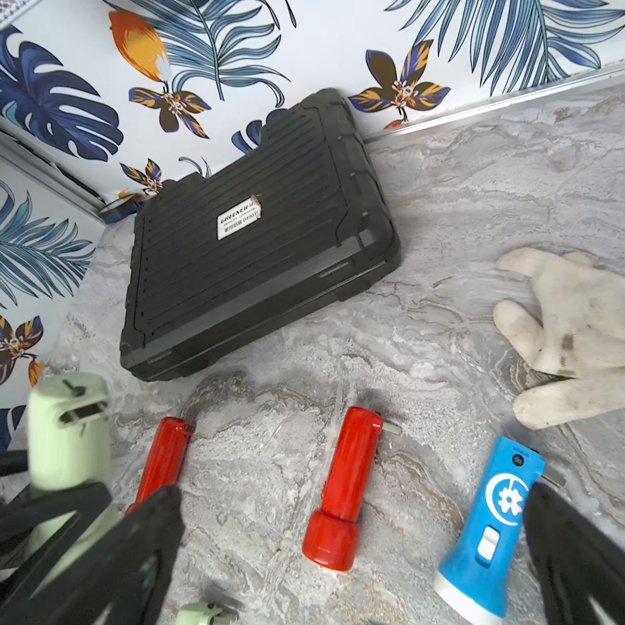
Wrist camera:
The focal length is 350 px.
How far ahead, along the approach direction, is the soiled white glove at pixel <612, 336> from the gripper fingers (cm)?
About 18.3 cm.
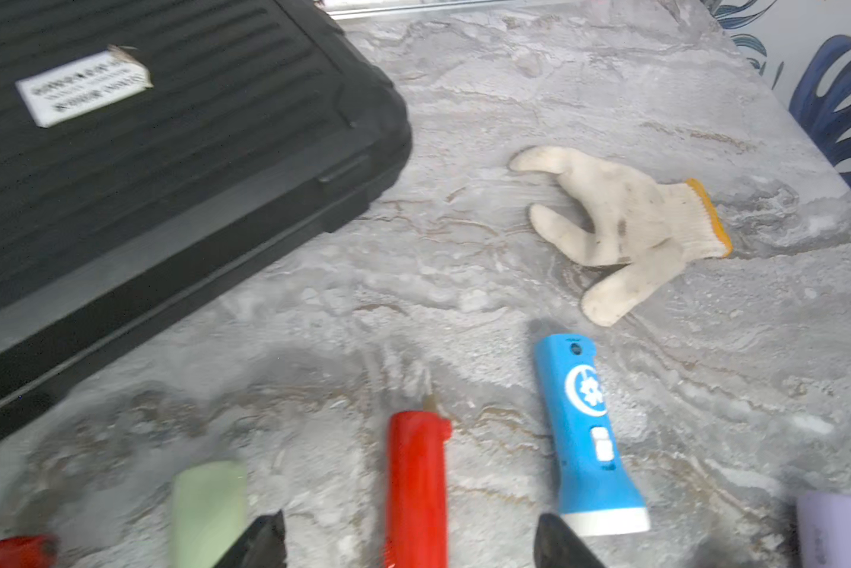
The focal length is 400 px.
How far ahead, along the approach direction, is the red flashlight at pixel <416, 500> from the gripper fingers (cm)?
About 9.0 cm.
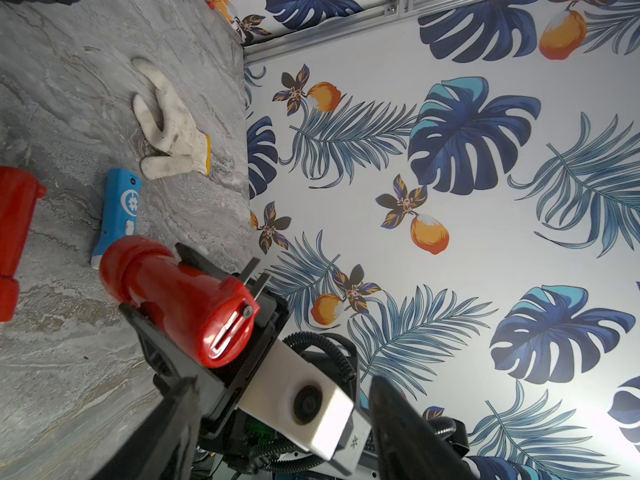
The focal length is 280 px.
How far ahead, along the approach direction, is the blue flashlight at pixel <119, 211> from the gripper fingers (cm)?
About 24.4 cm.
